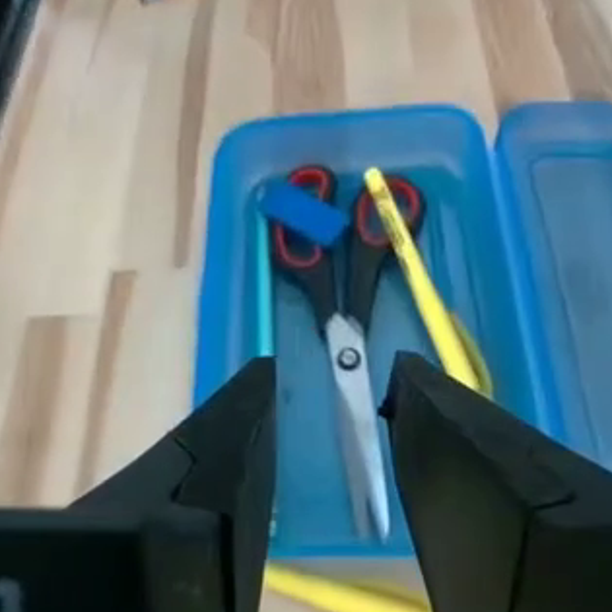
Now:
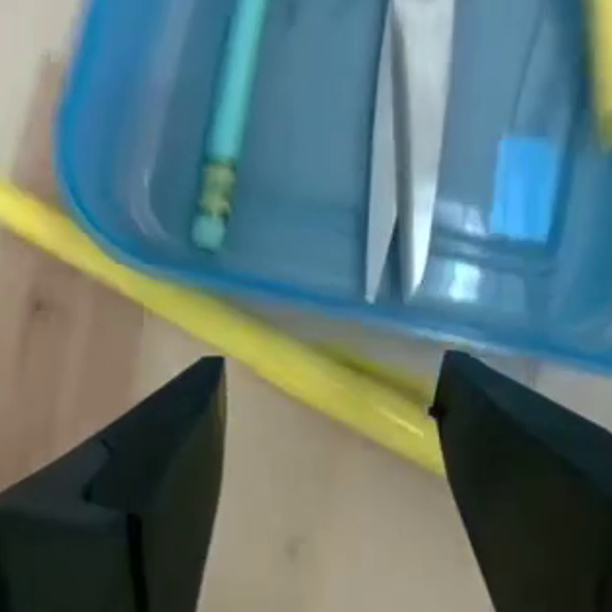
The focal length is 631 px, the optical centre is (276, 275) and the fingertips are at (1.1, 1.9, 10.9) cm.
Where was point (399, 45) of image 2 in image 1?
[344, 404]
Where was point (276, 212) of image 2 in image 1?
[302, 507]
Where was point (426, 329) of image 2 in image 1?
[400, 555]
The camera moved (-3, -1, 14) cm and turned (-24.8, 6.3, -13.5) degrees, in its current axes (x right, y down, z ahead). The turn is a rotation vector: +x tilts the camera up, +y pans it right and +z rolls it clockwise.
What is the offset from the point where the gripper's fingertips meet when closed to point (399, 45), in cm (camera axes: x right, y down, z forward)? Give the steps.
In image 1: (344, 404)
Lens distortion: small
Corrected for the turn = (344, 404) rotated by (24.8, -6.3, 13.5) degrees = (275, 133)
Parallax in x = 275 - 399 = -124 px
Pixels from centre = 275 - 276 = -1 px
Depth = (focal length · move right - pixels from centre · move ahead) / parallax = (631 · (-3) - (-1) · 14) / (-124) = (-1893 - (-14)) / (-124) = -1879 / (-124) = 15.2 cm
Right of the camera = (x - centre x) · depth / focal length = (399 - 276) · 15.2 / 631 = 3.0 cm
Down from the camera = (y - centre y) · depth / focal length = (45 - 275) · 15.2 / 631 = -5.5 cm
From the fingertips = (right, down, depth) - fingertips = (3.0, -5.5, 15.2) - (1.1, 1.9, 10.9) = (1.9, -7.4, 4.3) cm
Is that point where the fingertips would close? no
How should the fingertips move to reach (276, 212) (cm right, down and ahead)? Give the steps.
In image 1: (302, 507)
Lens distortion: small
Corrected for the turn = (302, 507) rotated by (24.8, -6.3, 13.5) degrees = (212, 218)
Parallax in x = 212 - 276 = -64 px
Pixels from centre = 212 - 276 = -64 px
Depth = (focal length · move right - pixels from centre · move ahead) / parallax = (631 · (-3) - (-64) · 14) / (-64) = (-1893 - (-896)) / (-64) = -997 / (-64) = 15.6 cm
Right of the camera = (x - centre x) · depth / focal length = (276 - 276) · 15.6 / 631 = 0.0 cm
Down from the camera = (y - centre y) · depth / focal length = (212 - 275) · 15.6 / 631 = -1.6 cm
From the fingertips = (right, down, depth) - fingertips = (0.0, -1.6, 15.6) - (1.1, 1.9, 10.9) = (-1.1, -3.5, 4.7) cm
Is that point where the fingertips would close? no
